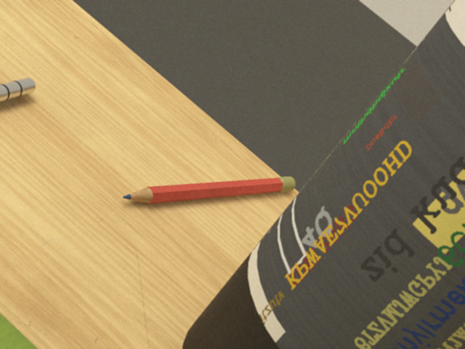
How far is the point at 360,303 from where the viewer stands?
0.201 m

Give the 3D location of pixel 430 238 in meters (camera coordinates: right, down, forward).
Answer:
(0.047, 0.015, 0.189)

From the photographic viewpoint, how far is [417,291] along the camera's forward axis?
19.4 cm

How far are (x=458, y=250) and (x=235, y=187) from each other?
163 mm

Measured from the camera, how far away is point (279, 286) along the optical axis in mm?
219

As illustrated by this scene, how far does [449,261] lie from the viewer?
189 millimetres

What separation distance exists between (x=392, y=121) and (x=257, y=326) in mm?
70

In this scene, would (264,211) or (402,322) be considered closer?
(402,322)

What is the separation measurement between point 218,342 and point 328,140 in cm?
263.5

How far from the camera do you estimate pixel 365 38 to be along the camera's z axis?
13.567 feet

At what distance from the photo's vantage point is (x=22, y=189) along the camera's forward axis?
0.272m

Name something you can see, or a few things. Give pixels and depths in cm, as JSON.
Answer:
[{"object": "pencil", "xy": [211, 190], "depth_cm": 32.8}]

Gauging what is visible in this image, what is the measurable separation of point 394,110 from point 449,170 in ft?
0.078

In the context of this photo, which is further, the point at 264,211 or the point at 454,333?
the point at 264,211

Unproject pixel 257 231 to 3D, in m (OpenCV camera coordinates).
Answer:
(0.011, 0.024, 0.336)

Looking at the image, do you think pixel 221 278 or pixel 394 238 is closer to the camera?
pixel 394 238

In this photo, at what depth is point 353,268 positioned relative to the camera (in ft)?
0.661

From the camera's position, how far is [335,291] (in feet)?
0.673
